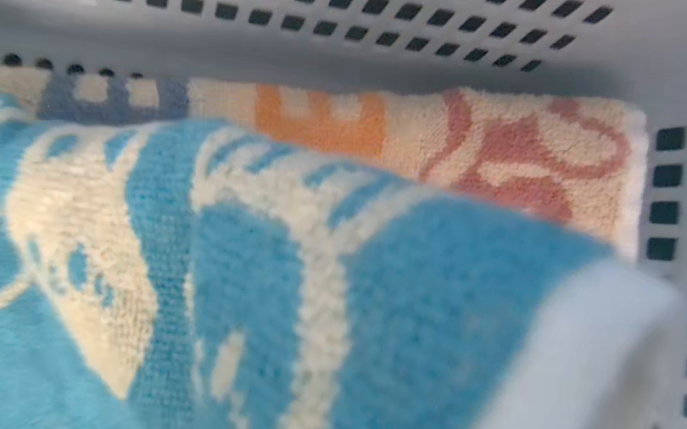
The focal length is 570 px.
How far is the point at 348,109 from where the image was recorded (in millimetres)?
172

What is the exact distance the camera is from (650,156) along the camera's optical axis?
19.1cm

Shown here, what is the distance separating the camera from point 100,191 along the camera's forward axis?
0.327 ft

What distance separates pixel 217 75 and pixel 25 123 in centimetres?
7.1

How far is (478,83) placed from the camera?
0.207 meters

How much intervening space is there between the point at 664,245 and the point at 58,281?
171 mm

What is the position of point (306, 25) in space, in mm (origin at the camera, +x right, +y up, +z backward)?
(-13, 52, -174)

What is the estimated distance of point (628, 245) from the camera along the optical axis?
17.7cm

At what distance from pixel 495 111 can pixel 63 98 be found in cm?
12.4

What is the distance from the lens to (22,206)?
0.357 feet

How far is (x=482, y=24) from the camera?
0.590 feet

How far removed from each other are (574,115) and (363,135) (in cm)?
6.1

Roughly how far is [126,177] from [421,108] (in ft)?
0.341

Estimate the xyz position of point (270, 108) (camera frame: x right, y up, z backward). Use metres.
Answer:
(-0.022, 0.028, -0.165)

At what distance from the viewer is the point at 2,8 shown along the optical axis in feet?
0.508

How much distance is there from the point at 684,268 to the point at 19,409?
0.182m

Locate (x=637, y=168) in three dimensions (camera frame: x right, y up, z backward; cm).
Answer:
(7.8, 1.1, -17.7)

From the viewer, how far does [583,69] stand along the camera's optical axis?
0.198m
